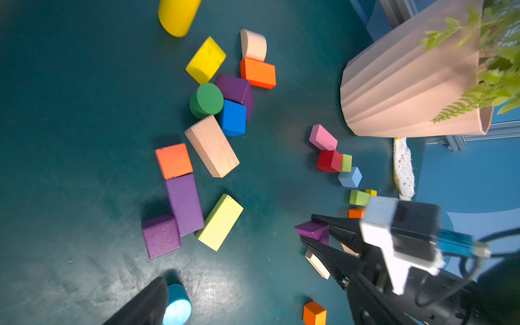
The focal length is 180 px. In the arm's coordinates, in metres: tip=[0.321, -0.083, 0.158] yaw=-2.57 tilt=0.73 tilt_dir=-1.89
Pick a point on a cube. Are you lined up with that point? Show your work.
Cube: at (208, 59)
Spot straight below the gripper: (188, 221)
Gap right in the image ≈ 0.023 m
Gap up in the image ≈ 0.171 m
Image right, in the arm's axes = (cos(yaw), sin(yaw)) = (cos(-2.57), sin(-2.57)) = (-0.841, -0.541)
Image up, in the arm's axes = (-sin(yaw), cos(yaw)) = (0.541, -0.841)
Move = gap right · image right + gap up · image up = 0.023 · (-0.841, -0.541) + 0.171 · (0.541, -0.841) = (0.073, -0.156) m
Goal = tip + move = (0.321, -0.083) + (0.073, -0.156) = (0.394, -0.239) m
Length of the move = √(0.073² + (-0.156)²) = 0.172 m
Lined up (within 0.02 m)? 0.172 ≥ 0.02, so no
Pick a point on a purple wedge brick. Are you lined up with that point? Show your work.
Purple wedge brick: at (181, 188)
Spot straight below the gripper: (188, 221)
Gap right in the image ≈ -0.007 m
Gap up in the image ≈ 0.034 m
Image right, in the arm's axes = (cos(yaw), sin(yaw)) = (cos(-2.57), sin(-2.57)) = (-0.841, -0.541)
Image up, in the arm's axes = (-sin(yaw), cos(yaw)) = (0.541, -0.841)
Move = gap right · image right + gap up · image up = -0.007 · (-0.841, -0.541) + 0.034 · (0.541, -0.841) = (0.024, -0.025) m
Goal = tip + move = (0.321, -0.083) + (0.024, -0.025) = (0.345, -0.108) m
Length of the move = √(0.024² + (-0.025)²) = 0.035 m
Lined up (within 0.02 m)? 0.035 ≥ 0.02, so no
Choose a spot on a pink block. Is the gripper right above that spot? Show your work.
Pink block: at (322, 139)
Spot straight below the gripper: (188, 221)
Gap right in the image ≈ 0.226 m
Gap up in the image ≈ 0.103 m
Image right, in the arm's axes = (cos(yaw), sin(yaw)) = (cos(-2.57), sin(-2.57)) = (-0.841, -0.541)
Image up, in the arm's axes = (-sin(yaw), cos(yaw)) = (0.541, -0.841)
Move = gap right · image right + gap up · image up = 0.226 · (-0.841, -0.541) + 0.103 · (0.541, -0.841) = (-0.134, -0.209) m
Goal = tip + move = (0.321, -0.083) + (-0.134, -0.209) = (0.187, -0.292) m
Length of the move = √((-0.134)² + (-0.209)²) = 0.248 m
Lined up (within 0.02 m)? 0.248 ≥ 0.02, so no
